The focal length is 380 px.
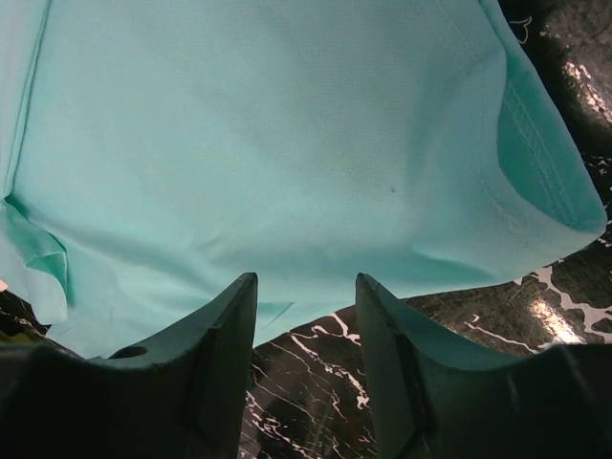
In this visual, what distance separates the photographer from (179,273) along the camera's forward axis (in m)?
0.290

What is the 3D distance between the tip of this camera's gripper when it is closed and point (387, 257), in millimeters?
72

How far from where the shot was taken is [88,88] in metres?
0.221

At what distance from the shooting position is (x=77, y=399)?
0.135 feet

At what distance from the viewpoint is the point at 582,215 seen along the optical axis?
0.481 ft

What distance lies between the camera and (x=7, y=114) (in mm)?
263

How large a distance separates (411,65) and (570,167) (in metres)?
0.073

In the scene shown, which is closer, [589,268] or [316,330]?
[589,268]

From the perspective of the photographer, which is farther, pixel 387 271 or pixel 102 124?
pixel 102 124

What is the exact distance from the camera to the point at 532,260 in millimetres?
165

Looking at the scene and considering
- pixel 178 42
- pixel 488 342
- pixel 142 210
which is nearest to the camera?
pixel 178 42

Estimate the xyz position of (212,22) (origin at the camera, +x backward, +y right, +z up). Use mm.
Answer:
(-169, -44, 96)

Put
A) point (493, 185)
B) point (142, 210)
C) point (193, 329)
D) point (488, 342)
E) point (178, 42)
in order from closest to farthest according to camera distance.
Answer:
point (193, 329)
point (493, 185)
point (178, 42)
point (488, 342)
point (142, 210)

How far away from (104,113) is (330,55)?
15.1cm

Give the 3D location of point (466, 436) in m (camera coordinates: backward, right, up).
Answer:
(-0.055, 0.023, -0.030)

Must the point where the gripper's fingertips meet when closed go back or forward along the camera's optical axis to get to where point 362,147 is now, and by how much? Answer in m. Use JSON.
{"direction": "forward", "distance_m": 0.029}

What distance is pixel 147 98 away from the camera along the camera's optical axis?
0.684ft

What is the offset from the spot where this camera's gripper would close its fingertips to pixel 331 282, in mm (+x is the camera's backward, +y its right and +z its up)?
(-83, 15, -11)

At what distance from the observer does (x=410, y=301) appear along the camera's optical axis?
22.3 cm

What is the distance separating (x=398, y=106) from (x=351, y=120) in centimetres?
2.2

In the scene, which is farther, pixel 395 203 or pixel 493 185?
pixel 395 203

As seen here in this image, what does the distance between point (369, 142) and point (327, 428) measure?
0.305 m

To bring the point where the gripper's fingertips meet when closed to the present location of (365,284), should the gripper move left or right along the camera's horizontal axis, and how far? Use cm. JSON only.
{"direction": "right", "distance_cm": 2.1}

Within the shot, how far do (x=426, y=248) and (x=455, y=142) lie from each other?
5.7 cm

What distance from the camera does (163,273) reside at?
29.9cm

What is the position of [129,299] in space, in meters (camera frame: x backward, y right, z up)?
(-0.350, -0.170, -0.062)

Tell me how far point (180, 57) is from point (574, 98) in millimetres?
173
